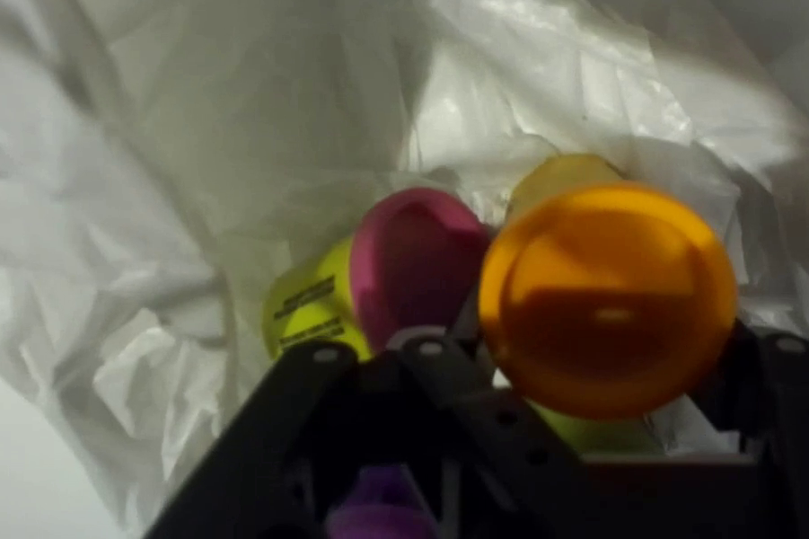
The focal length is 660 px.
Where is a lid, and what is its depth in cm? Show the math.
Pixel: (610, 279)
Opposite edges: (489, 349), (726, 254)
Size in the image = sqrt((726 - 489)**2 + (349 - 254)**2) = 255 px
Real size ~ 5.6 cm
Depth = focal length * real size / size in the image = 660 * 5.6 / 255 = 14.5 cm
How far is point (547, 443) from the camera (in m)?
0.090
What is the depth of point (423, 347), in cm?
12.3
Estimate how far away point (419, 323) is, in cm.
16.6
